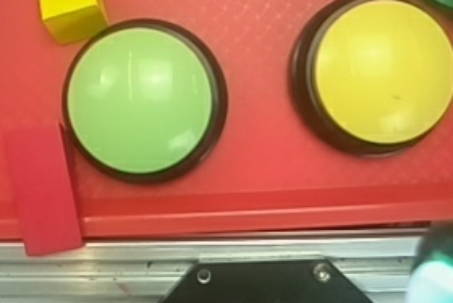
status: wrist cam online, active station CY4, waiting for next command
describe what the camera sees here Looking down at a red tray holding two round dome buttons, one green and one yellow, with a red block and part of a yellow block nearby and a metal rail along the bottom.
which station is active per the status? The active station is CY4.
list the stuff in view Green dome button, yellow dome button, red block, yellow block, red tray, metal rail and a black bracket with screws.
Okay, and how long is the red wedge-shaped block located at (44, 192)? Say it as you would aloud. Six centimetres
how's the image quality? Bright, a bit soft, some glare
